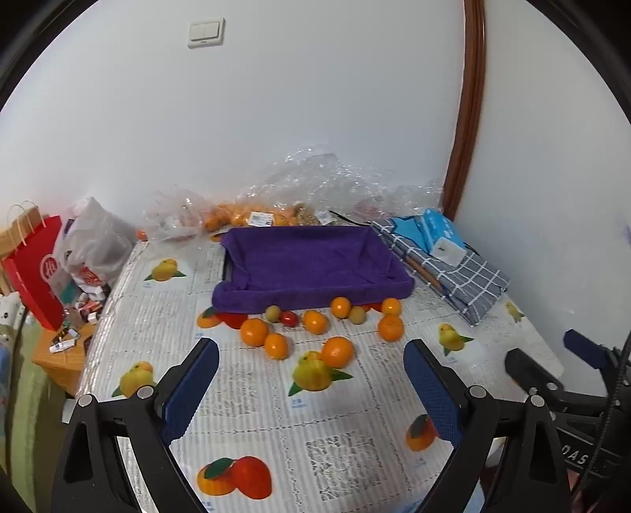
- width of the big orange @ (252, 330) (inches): 1.5
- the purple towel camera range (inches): 18.1
